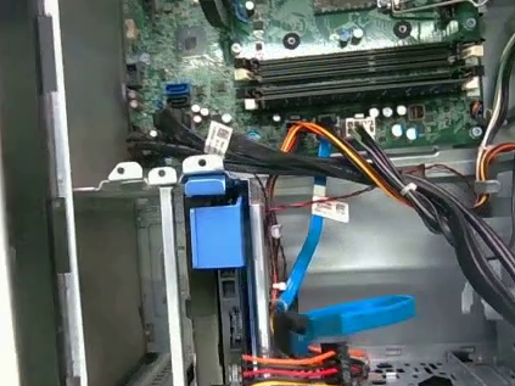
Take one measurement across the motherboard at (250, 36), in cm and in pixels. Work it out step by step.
True span ≈ 24.5 cm
Edges: (126, 36), (481, 36)
Span in pixels = 481 - 126 = 355 px
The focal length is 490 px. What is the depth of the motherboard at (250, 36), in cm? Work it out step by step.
Distance from the camera = focal length × true span / span in pixels = 490 × 24.5 / 355 = 33.8 cm
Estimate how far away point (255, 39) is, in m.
0.340
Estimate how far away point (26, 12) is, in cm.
19.6
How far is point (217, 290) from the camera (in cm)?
21.2
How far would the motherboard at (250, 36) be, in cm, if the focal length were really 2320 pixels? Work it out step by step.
Distance from the camera = focal length × true span / span in pixels = 2320 × 24.5 / 355 = 160.1 cm
